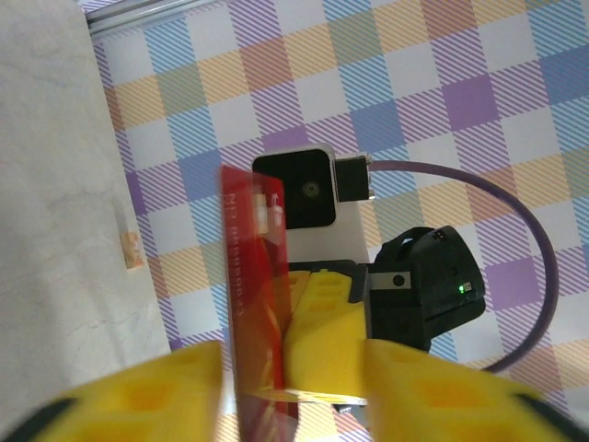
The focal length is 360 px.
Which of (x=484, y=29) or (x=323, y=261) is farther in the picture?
(x=484, y=29)

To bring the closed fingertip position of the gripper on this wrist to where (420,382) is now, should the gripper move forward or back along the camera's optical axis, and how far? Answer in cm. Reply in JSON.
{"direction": "back", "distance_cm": 2.4}

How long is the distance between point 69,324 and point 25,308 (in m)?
0.065

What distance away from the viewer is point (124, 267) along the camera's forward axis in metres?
0.581

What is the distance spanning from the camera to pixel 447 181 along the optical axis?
69.1 cm

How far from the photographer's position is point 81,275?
1.560ft

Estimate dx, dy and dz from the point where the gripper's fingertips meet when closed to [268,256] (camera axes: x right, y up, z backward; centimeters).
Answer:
(-0.7, 2.6, -0.7)

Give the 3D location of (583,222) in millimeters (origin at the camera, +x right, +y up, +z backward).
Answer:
(560, 0, -679)

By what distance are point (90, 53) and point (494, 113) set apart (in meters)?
0.750

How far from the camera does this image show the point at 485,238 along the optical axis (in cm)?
69.1

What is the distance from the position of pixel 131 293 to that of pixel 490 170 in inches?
26.87

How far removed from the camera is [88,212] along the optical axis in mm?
524

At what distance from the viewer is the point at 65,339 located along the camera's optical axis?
422 millimetres

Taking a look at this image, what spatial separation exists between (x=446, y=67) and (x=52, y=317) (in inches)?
29.46

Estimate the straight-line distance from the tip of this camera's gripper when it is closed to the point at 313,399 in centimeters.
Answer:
3.0

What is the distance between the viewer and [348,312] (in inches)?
4.95

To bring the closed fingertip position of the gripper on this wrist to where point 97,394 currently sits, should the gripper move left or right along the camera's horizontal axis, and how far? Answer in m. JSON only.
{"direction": "left", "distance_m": 0.035}

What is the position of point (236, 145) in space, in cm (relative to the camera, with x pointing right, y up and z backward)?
(-10.5, 15.3, -71.6)

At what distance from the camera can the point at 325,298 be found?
0.140 meters

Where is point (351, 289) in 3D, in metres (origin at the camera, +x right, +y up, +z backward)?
(0.025, -0.027, -0.145)

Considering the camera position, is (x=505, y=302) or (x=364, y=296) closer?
(x=364, y=296)

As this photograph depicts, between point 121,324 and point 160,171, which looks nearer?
point 121,324

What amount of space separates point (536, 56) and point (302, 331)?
0.795 metres

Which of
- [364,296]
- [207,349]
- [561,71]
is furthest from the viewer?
[561,71]

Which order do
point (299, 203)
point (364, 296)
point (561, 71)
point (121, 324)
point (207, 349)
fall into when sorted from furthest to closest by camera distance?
point (561, 71), point (121, 324), point (299, 203), point (364, 296), point (207, 349)

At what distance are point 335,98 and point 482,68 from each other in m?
0.281

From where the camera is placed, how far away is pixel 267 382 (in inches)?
3.64
